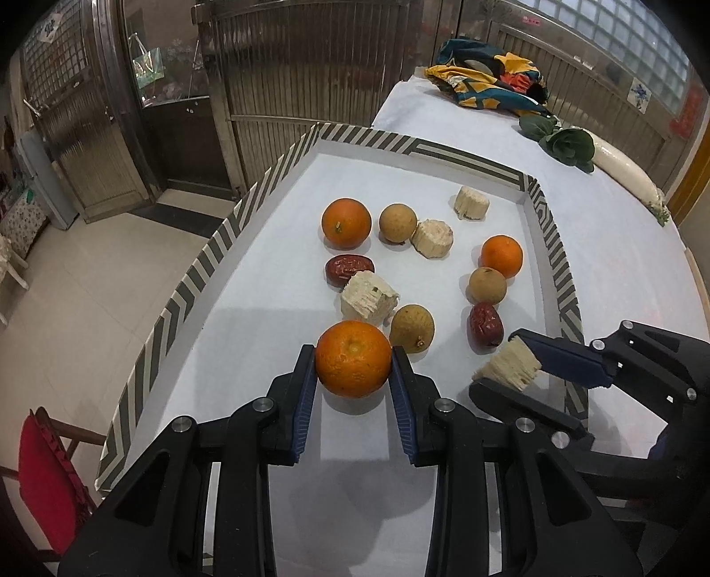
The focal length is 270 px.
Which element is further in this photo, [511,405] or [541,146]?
[541,146]

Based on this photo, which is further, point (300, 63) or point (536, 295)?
point (300, 63)

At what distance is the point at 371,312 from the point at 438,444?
0.259 feet

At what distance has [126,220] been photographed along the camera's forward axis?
51.82 inches

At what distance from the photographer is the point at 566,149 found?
33.0 cm

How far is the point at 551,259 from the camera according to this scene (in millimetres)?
167

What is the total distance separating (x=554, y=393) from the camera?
12.7cm

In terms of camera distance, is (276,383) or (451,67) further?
(451,67)

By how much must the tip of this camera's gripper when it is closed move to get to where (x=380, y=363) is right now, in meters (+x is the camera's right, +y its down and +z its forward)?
(0.012, -0.006, -0.025)

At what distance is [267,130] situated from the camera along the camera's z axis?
2.780 ft

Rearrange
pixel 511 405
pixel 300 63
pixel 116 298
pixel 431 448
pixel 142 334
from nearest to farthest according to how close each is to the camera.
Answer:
pixel 431 448 < pixel 511 405 < pixel 300 63 < pixel 142 334 < pixel 116 298

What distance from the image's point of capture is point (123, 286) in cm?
105.0

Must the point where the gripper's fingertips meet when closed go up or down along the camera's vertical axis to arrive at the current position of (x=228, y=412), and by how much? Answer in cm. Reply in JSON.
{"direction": "down", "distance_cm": 3.0}

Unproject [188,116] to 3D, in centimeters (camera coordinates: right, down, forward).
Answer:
(-79.7, -84.7, 95.8)

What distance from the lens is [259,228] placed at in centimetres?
19.0

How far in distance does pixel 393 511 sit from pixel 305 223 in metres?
0.195

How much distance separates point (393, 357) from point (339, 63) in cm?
82.0

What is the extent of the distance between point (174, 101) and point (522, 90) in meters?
1.443

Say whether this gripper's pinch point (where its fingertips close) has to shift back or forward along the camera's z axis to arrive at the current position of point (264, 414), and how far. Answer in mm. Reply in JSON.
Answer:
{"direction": "back", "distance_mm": 58}

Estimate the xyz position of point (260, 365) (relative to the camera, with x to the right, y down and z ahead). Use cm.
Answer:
(-4.9, 4.1, 13.9)

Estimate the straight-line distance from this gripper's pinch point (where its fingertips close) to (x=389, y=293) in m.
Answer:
0.040

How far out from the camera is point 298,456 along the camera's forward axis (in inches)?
2.71

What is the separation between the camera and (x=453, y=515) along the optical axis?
1.58 inches

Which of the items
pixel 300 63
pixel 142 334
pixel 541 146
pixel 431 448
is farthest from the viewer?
pixel 142 334

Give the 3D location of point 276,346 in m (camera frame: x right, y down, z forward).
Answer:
(-0.042, 0.031, 0.146)

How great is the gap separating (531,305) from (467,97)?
1.403ft

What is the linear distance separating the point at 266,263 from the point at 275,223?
39 millimetres
